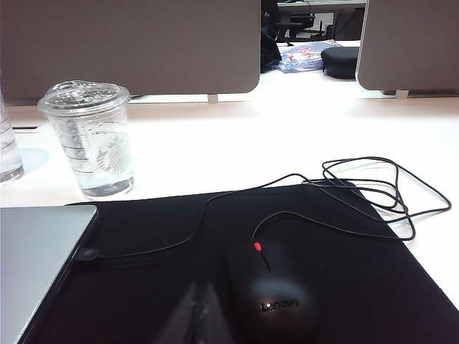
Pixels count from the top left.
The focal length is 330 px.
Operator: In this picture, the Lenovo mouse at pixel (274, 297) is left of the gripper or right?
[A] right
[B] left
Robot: A
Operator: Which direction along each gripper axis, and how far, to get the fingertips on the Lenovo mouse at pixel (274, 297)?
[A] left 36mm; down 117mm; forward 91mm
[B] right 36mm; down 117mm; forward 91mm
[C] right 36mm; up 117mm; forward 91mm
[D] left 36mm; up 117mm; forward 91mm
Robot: B
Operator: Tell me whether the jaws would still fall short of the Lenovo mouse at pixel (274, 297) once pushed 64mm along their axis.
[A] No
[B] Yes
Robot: B
